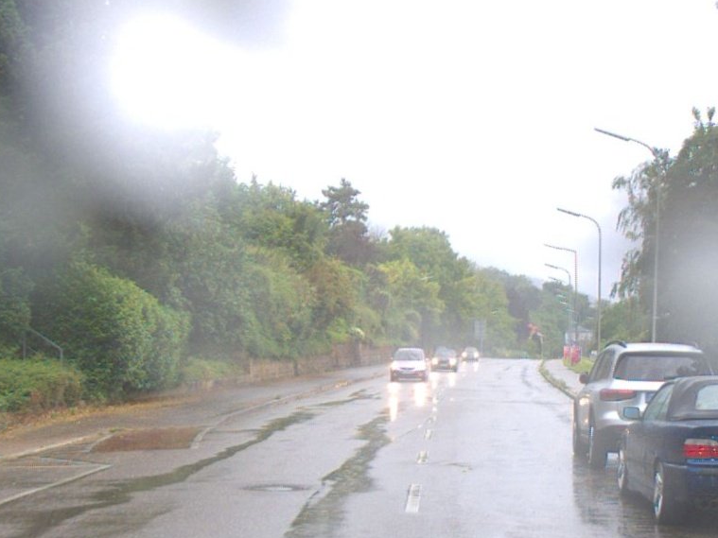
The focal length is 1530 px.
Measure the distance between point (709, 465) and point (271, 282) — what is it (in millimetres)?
47897

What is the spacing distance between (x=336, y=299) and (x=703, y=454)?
61.9 m

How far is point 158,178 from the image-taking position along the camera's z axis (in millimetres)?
39366

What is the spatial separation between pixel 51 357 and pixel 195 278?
785cm

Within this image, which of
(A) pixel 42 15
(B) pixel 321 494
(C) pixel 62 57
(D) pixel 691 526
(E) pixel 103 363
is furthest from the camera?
(A) pixel 42 15

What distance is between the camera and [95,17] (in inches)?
1511

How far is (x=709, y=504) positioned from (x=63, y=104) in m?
24.9

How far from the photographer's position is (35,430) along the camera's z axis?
3010 cm

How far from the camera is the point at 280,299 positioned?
61.6m

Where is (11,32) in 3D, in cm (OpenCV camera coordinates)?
(-780, -505, 3519)

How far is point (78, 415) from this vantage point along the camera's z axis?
3353 cm

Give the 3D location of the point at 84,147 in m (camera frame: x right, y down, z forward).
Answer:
(-6.42, -2.69, 36.52)

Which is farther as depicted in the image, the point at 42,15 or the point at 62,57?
the point at 42,15

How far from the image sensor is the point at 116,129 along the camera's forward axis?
3688 cm

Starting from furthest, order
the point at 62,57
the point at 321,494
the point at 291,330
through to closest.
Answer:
the point at 291,330 > the point at 62,57 > the point at 321,494

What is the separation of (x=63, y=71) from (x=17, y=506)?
20044 millimetres

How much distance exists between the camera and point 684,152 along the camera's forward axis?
71.0 meters

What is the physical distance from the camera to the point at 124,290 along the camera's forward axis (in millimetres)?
36402

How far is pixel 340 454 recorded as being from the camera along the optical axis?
2279cm

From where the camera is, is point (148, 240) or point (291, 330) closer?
point (148, 240)

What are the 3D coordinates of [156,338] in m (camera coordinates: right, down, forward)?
(-5.06, 1.67, 38.56)

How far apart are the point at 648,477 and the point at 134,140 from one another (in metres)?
26.8

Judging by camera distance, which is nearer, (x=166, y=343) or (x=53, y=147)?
(x=53, y=147)
